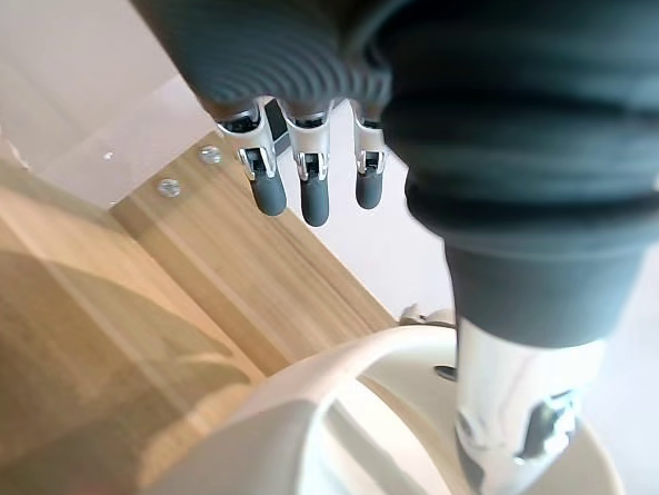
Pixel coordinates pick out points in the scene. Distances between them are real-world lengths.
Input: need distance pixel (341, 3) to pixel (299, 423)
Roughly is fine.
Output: 7cm
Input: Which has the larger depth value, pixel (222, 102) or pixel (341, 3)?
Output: pixel (222, 102)
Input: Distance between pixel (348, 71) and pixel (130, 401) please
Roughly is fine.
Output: 8cm
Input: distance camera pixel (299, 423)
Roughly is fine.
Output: 6cm
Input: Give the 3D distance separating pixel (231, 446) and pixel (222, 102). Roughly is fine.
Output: 7cm
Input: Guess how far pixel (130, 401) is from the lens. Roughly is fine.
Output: 7cm
